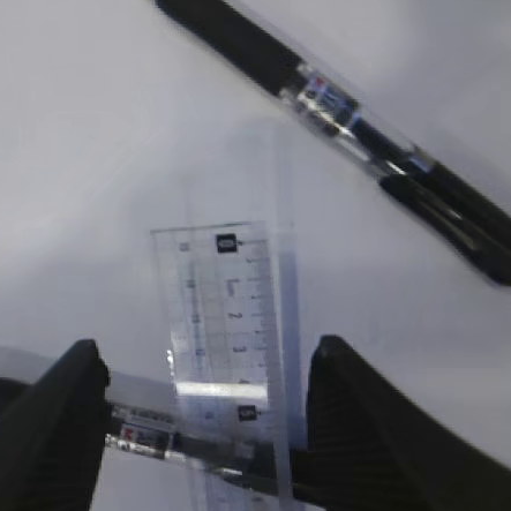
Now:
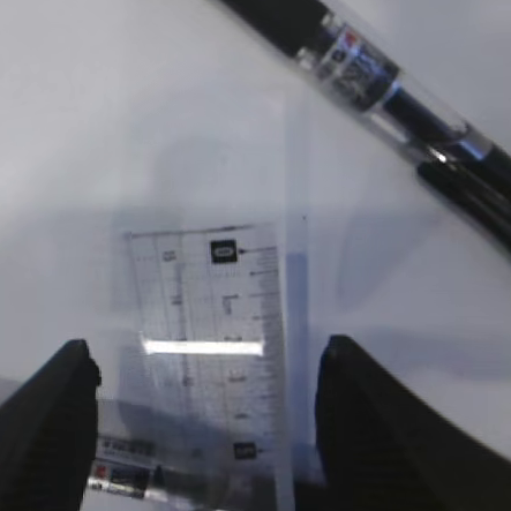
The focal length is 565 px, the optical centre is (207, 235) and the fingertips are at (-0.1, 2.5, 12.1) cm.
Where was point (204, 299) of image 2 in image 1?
[212, 282]
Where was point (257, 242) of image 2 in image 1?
[252, 236]
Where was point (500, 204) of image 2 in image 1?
[445, 209]
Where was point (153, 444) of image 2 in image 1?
[172, 414]
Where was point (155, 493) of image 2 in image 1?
[173, 453]
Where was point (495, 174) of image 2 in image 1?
[440, 185]
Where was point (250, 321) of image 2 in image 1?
[249, 300]
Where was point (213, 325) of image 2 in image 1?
[219, 304]
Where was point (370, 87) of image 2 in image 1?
[337, 117]
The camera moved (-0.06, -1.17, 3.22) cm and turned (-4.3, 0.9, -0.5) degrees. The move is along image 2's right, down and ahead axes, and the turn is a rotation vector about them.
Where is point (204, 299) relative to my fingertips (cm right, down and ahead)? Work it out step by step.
In image 1: (212, 282)
Lens distortion: small
Without the rotation = (212, 282) rotated by (4.3, -0.9, 0.5) degrees = (203, 239)
Shift in y = 239 - 299 = -60 px
Pixels from centre = 239 - 235 = 4 px
Depth = (focal length · move down - pixels from centre · move ahead) / shift = (565 · (-1.17) - 4 · 3.22) / (-60) = (-661.05 - 12.88) / (-60) = -673.93 / (-60) = 11.2 cm
Right of the camera = (x - centre x) · depth / focal length = (204 - 207) · 11.2 / 565 = -0.1 cm
Down from the camera = (y - centre y) · depth / focal length = (299 - 235) · 11.2 / 565 = 1.3 cm
Offset = (right, down, depth) - fingertips = (-0.1, 1.3, 11.2) - (-0.1, 2.5, 12.1) = (0.0, -1.2, -0.9) cm
Between the fingers? maybe
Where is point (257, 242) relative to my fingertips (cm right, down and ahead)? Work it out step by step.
In image 1: (252, 236)
Lens distortion: small
Without the rotation = (252, 236) rotated by (4.3, -0.9, 0.5) degrees = (243, 194)
Shift in y = 194 - 242 = -48 px
Pixels from centre = 194 - 235 = -41 px
Depth = (focal length · move down - pixels from centre · move ahead) / shift = (565 · (-1.17) - (-41) · 3.22) / (-48) = (-661.05 - (-132.02)) / (-48) = -529.03 / (-48) = 11.0 cm
Right of the camera = (x - centre x) · depth / focal length = (257 - 207) · 11.0 / 565 = 1.0 cm
Down from the camera = (y - centre y) · depth / focal length = (242 - 235) · 11.0 / 565 = 0.1 cm
Offset = (right, down, depth) - fingertips = (1.0, 0.1, 11.0) - (-0.1, 2.5, 12.1) = (1.1, -2.4, -1.1) cm
Between the fingers? no
